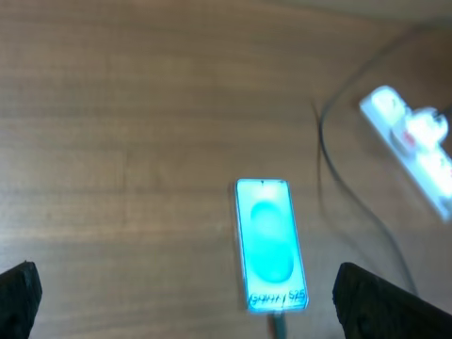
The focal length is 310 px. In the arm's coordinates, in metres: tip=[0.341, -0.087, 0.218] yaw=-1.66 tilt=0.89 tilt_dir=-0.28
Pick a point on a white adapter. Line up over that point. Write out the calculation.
White adapter: pixel (412, 131)
Spot straight below the gripper: (136, 294)
Offset right in the picture ≈ 0.351 m
Offset up in the picture ≈ 0.206 m
Picture right, in the arm's axes = (cos(yaw), sin(yaw)) = (cos(-1.66), sin(-1.66)) = (-0.089, -0.996)
Picture up, in the arm's axes = (-sin(yaw), cos(yaw)) = (0.996, -0.089)
Move = offset right * picture right + offset up * picture up = 0.351 * (-0.089, -0.996) + 0.206 * (0.996, -0.089) = (0.174, -0.368) m
Goal = tip + move = (0.341, -0.087) + (0.174, -0.368) = (0.515, -0.455) m
Distance to move = sqrt(0.174^2 + (-0.368)^2) = 0.407 m
Lined up to begin with (within 0.02 m)? 0.407 >= 0.02, so no
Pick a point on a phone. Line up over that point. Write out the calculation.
Phone: pixel (268, 238)
Spot straight below the gripper: (136, 294)
Offset right in the picture ≈ 0.146 m
Offset up in the picture ≈ 0.060 m
Picture right, in the arm's axes = (cos(yaw), sin(yaw)) = (cos(-1.66), sin(-1.66)) = (-0.089, -0.996)
Picture up, in the arm's axes = (-sin(yaw), cos(yaw)) = (0.996, -0.089)
Move = offset right * picture right + offset up * picture up = 0.146 * (-0.089, -0.996) + 0.060 * (0.996, -0.089) = (0.047, -0.151) m
Goal = tip + move = (0.341, -0.087) + (0.047, -0.151) = (0.388, -0.238) m
Distance to move = sqrt(0.047^2 + (-0.151)^2) = 0.158 m
Lined up to begin with (within 0.02 m)? 0.158 >= 0.02, so no
